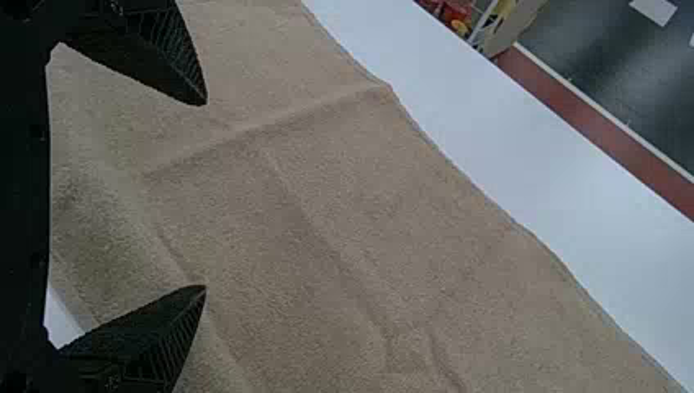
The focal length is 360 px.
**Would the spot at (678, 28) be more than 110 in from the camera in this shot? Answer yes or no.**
Yes

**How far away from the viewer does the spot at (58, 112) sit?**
The z-distance from the camera to the spot at (58, 112) is 24.0 cm.

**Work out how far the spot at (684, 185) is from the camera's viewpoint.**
The spot at (684, 185) has a depth from the camera of 229.3 cm.

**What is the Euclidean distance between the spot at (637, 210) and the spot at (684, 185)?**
Measured in 3D, the distance from the spot at (637, 210) to the spot at (684, 185) is 265.8 cm.

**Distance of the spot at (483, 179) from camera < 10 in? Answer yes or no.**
No

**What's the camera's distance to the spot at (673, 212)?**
From the viewpoint of this photo, the spot at (673, 212) is 42.9 cm away.

